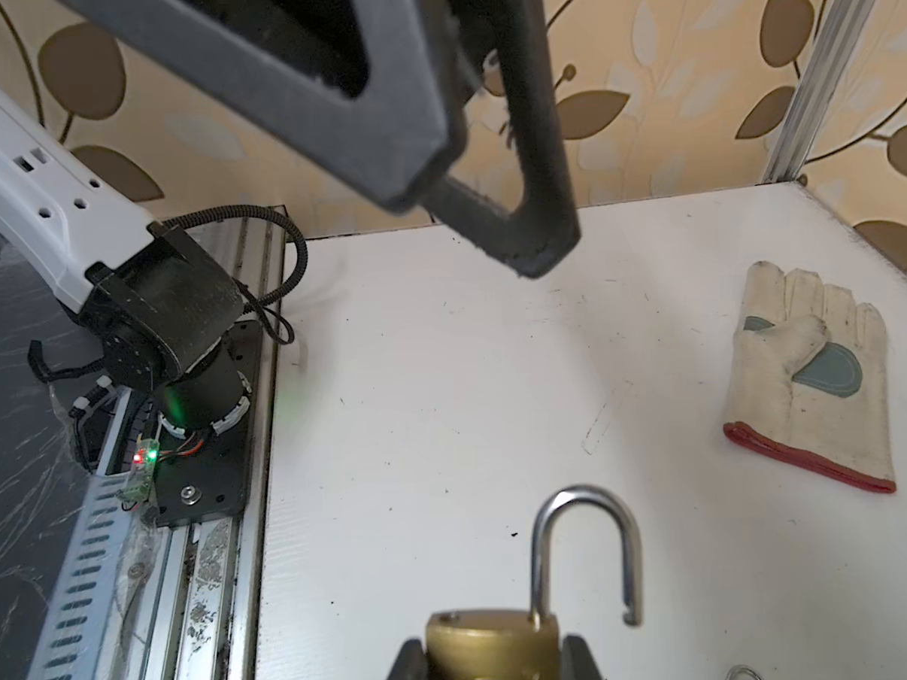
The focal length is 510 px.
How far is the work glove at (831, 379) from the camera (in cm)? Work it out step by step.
Actual span ≈ 13.7 cm
Edge pixels: (733, 359), (885, 390)
Span in the image = √((885 - 733)² + (390 - 359)²) = 155 px
Distance from the camera = focal length · actual span / span in the image = 510 · 13.7 / 155 = 45.1 cm
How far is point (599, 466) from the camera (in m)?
0.415
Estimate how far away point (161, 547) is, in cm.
35.8
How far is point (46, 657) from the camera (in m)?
0.314
